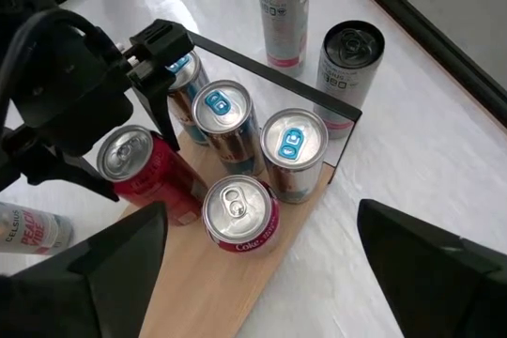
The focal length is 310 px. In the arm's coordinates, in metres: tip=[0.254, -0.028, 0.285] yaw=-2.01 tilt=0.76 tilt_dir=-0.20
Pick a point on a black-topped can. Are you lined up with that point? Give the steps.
Black-topped can: pixel (352, 48)
Going straight down, the gripper lands at: (294, 269)
Offset right in the image ≈ 0.072 m
Offset up in the image ≈ 0.186 m
Image right, in the arm's axes = (cos(yaw), sin(yaw)) = (cos(-2.01), sin(-2.01)) = (-0.425, -0.905)
Image up, in the arm's axes = (-sin(yaw), cos(yaw)) = (0.905, -0.425)
Move = offset right × image right + offset up × image up = 0.072 × (-0.425, -0.905) + 0.186 × (0.905, -0.425) = (0.138, -0.144) m
Target = tip + move = (0.254, -0.028) + (0.138, -0.144) = (0.392, -0.172) m
Distance to move = √(0.138² + (-0.144)²) = 0.199 m
Lined up (within 0.02 m)? 0.199 ≥ 0.02, so no
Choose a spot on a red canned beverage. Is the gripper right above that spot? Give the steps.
Red canned beverage: pixel (241, 215)
Going straight down, the gripper lands at: (294, 269)
Offset right in the image ≈ -0.031 m
Offset up in the image ≈ 0.031 m
Image right, in the arm's axes = (cos(yaw), sin(yaw)) = (cos(-2.01), sin(-2.01)) = (-0.425, -0.905)
Image up, in the arm's axes = (-sin(yaw), cos(yaw)) = (0.905, -0.425)
Move = offset right × image right + offset up × image up = -0.031 × (-0.425, -0.905) + 0.031 × (0.905, -0.425) = (0.041, 0.015) m
Target = tip + move = (0.254, -0.028) + (0.041, 0.015) = (0.295, -0.013) m
Distance to move = √(0.041² + 0.015²) = 0.044 m
Lined up (within 0.02 m)? 0.044 ≥ 0.02, so no
